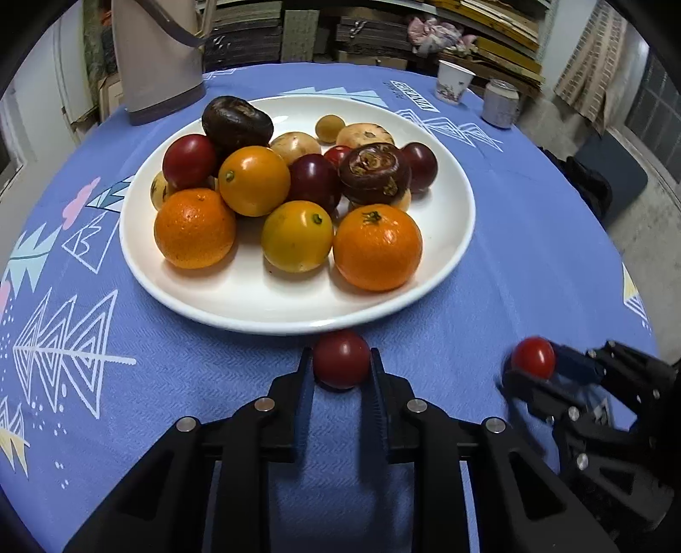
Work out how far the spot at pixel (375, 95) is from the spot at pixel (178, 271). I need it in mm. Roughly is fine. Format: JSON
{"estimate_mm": 402}

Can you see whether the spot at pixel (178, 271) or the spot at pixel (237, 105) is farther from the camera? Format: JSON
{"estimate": "spot at pixel (178, 271)"}

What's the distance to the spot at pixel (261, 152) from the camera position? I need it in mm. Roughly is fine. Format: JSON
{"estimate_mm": 111}

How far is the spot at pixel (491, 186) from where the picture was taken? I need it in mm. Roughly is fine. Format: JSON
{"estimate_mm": 233}

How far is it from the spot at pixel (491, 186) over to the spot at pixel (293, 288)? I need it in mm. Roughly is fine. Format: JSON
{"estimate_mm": 237}

